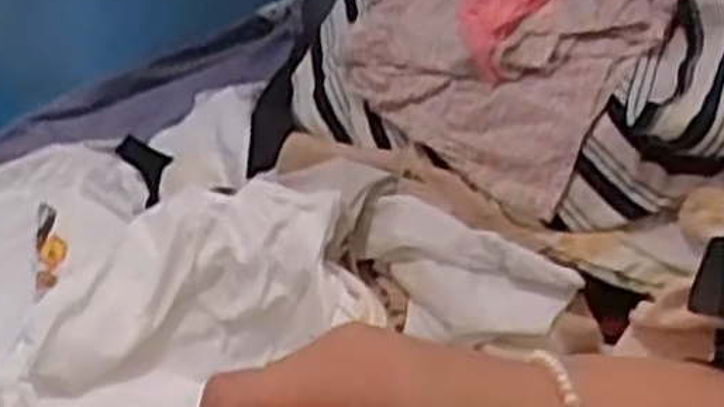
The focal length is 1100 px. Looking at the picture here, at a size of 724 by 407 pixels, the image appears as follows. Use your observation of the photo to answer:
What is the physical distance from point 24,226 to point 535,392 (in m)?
0.70

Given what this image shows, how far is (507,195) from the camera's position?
88.0 cm

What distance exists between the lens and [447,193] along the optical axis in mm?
883

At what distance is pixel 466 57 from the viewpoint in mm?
927

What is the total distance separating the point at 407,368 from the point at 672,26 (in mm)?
606

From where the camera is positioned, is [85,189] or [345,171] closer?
[345,171]

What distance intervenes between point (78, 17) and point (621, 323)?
738 millimetres

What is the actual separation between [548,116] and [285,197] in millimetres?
226

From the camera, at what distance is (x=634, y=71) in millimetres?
860

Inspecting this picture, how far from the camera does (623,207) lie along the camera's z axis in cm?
84.8

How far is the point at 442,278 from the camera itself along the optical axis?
0.84 m

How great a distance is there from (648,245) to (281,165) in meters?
0.32

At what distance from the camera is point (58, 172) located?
1030 millimetres

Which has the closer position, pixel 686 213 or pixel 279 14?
pixel 686 213

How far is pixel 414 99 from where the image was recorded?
94.6 cm

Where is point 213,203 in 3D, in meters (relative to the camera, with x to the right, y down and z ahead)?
(-0.106, 0.000, 0.789)

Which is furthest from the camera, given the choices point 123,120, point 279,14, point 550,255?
point 279,14

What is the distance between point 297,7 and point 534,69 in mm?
554

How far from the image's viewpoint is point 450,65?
931mm

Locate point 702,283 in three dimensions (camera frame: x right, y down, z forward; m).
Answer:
(0.124, 0.029, 0.396)

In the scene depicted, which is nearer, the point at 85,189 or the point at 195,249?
the point at 195,249

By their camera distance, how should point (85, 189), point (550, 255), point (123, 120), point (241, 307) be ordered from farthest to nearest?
point (123, 120)
point (85, 189)
point (550, 255)
point (241, 307)

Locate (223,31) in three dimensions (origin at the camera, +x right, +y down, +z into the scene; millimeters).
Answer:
(-168, -209, 1336)
